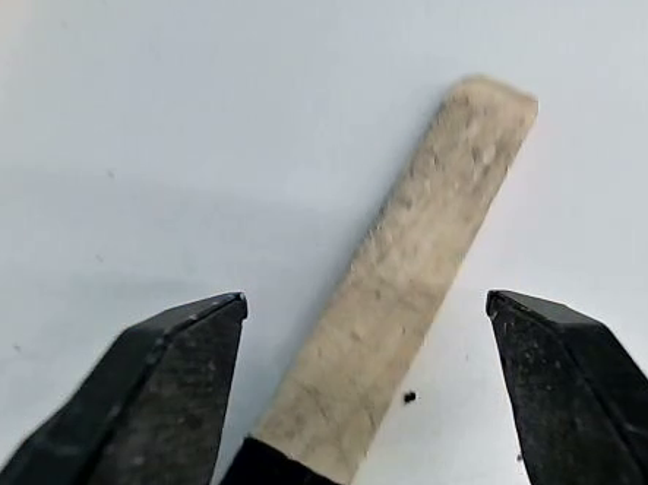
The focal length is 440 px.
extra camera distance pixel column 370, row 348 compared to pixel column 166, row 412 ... 4.4 cm
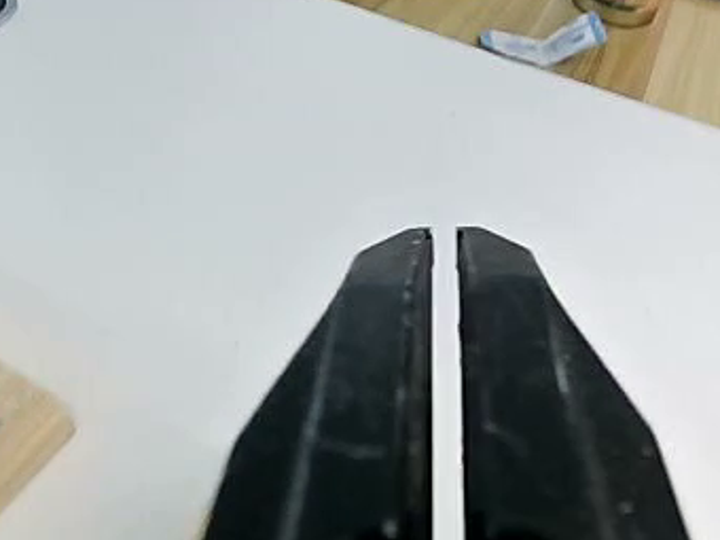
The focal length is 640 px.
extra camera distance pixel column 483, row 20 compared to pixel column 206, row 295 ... 17.3 cm
